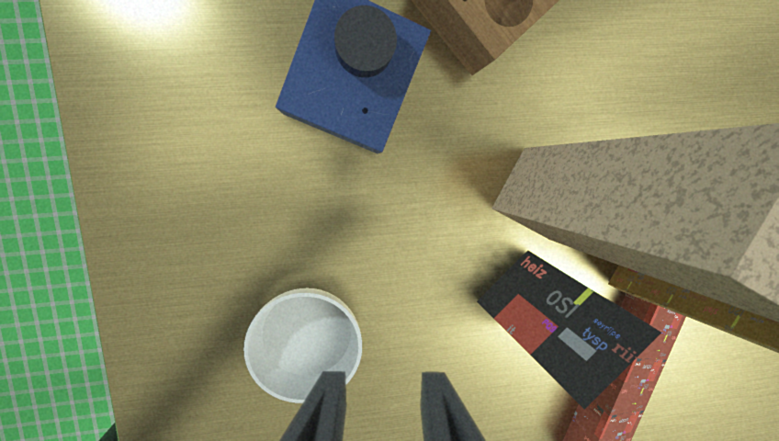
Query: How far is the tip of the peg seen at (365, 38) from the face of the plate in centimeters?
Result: ~2 cm
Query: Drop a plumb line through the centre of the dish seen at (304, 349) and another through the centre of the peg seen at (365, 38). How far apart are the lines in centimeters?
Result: ~21 cm
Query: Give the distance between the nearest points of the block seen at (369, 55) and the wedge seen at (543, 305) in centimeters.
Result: ~14 cm
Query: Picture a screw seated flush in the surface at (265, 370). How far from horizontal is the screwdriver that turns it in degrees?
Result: ~12 degrees
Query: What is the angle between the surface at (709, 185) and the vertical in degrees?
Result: ~0 degrees
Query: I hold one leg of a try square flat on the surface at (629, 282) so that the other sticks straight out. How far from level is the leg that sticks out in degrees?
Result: ~19 degrees
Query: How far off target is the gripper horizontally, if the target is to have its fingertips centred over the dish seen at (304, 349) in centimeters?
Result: ~8 cm
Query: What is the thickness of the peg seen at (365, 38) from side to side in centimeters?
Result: ~4 cm
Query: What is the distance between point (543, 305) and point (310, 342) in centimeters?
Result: ~18 cm
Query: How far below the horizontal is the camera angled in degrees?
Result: ~80 degrees
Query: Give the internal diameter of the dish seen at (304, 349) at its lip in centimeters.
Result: ~8 cm
